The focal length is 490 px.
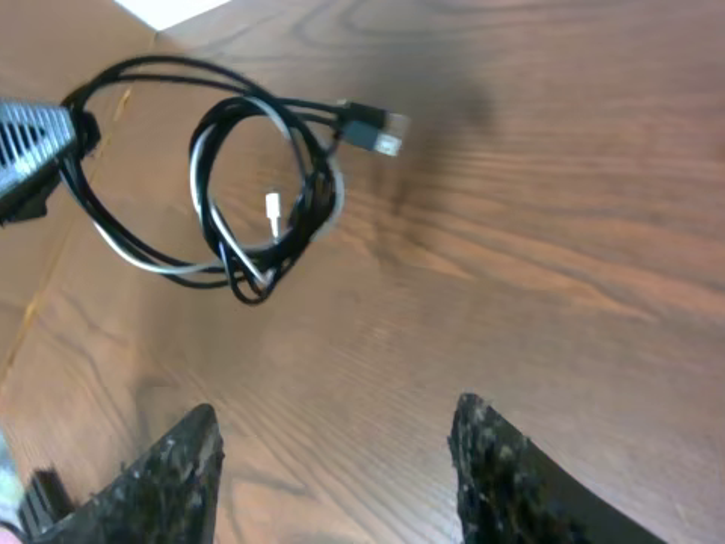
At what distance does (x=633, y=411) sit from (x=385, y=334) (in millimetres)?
159

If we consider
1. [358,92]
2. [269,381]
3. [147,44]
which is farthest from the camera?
[147,44]

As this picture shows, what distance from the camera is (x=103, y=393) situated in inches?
23.61

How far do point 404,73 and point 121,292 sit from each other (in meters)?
0.484

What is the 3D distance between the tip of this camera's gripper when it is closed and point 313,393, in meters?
0.292

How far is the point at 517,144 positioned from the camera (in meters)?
0.337

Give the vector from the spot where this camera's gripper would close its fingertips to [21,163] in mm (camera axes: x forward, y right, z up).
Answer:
(116, -148, 84)

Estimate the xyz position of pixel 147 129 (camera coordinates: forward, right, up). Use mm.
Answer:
(808, -368, 244)

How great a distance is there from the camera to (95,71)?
0.889 metres

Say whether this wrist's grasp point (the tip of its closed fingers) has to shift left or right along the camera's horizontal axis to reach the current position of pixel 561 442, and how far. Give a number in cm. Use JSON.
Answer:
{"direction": "right", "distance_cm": 11.0}

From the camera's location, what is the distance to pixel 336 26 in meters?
0.530

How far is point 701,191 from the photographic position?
0.852ft

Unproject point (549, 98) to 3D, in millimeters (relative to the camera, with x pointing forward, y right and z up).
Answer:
(333, 123, 115)

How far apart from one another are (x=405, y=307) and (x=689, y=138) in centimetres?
19.0

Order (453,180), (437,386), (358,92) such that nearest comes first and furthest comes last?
1. (437,386)
2. (453,180)
3. (358,92)

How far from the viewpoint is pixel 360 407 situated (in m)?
0.347

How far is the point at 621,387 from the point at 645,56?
19.5cm

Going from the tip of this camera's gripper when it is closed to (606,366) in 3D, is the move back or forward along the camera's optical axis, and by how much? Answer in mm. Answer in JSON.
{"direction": "forward", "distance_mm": 166}

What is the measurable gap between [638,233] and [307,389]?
9.75 inches

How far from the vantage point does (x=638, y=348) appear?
0.254 metres

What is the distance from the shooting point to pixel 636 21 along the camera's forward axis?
312mm

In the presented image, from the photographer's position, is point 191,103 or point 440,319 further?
point 191,103

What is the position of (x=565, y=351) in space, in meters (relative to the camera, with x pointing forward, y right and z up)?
(0.276, 0.110, -0.043)

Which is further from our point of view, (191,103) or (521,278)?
(191,103)

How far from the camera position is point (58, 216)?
2.916 feet

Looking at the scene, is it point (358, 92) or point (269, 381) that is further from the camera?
point (358, 92)

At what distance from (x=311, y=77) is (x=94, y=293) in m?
0.475
